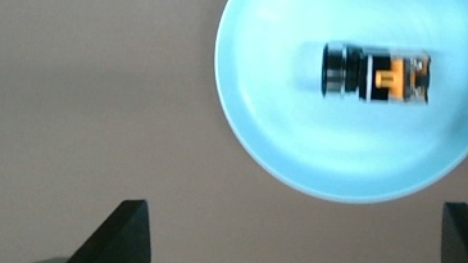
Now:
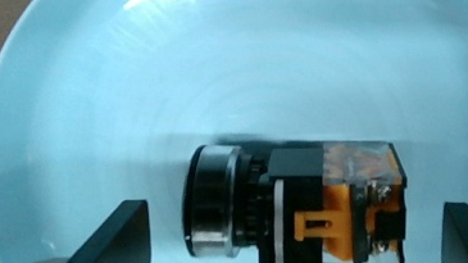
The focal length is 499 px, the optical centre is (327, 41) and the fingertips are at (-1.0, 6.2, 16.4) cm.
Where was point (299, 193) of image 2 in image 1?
[379, 62]
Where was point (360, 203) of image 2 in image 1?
[408, 69]
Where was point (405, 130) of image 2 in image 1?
[431, 43]
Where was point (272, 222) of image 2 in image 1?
[366, 76]
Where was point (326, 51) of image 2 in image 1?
[391, 0]
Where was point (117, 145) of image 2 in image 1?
[281, 44]
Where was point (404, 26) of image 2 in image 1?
out of view
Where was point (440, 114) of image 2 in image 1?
[450, 37]
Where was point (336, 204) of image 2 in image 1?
[396, 68]
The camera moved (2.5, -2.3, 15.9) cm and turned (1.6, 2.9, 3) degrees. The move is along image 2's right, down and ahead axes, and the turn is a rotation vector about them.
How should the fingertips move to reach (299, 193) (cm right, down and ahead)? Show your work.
In image 1: (379, 62)
Lens distortion: small
Corrected for the turn = (379, 62) rotated by (-1.6, -2.9, -3) degrees = (355, 74)
Parallax in y = 74 - 193 = -119 px
Pixels from centre = 74 - 41 = 33 px
Depth = (focal length * move down - pixels from centre * move ahead) / parallax = (499 * (-2.3) - 33 * 15.9) / (-119) = (-1147.7 - 524.7) / (-119) = -1672.4 / (-119) = 14.1 cm
Right of the camera = (x - centre x) * depth / focal length = (299 - 327) * 14.1 / 499 = -0.8 cm
Down from the camera = (y - centre y) * depth / focal length = (193 - 41) * 14.1 / 499 = 4.3 cm
Offset = (right, down, depth) - fingertips = (-0.8, 4.3, 14.1) - (-1.0, 6.2, 16.4) = (0.2, -1.9, -2.3) cm
Between the fingers? no
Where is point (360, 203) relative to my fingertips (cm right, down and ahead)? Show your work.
In image 1: (408, 69)
Lens distortion: small
Corrected for the turn = (408, 69) rotated by (-1.6, -2.9, -3) degrees = (384, 79)
Parallax in y = 79 - 203 = -124 px
Pixels from centre = 79 - 41 = 38 px
Depth = (focal length * move down - pixels from centre * move ahead) / parallax = (499 * (-2.3) - 38 * 15.9) / (-124) = (-1147.7 - 604.2) / (-124) = -1751.9 / (-124) = 14.1 cm
Right of the camera = (x - centre x) * depth / focal length = (360 - 327) * 14.1 / 499 = 0.9 cm
Down from the camera = (y - centre y) * depth / focal length = (203 - 41) * 14.1 / 499 = 4.6 cm
Offset = (right, down, depth) - fingertips = (0.9, 4.6, 14.1) - (-1.0, 6.2, 16.4) = (1.9, -1.6, -2.3) cm
Between the fingers? maybe
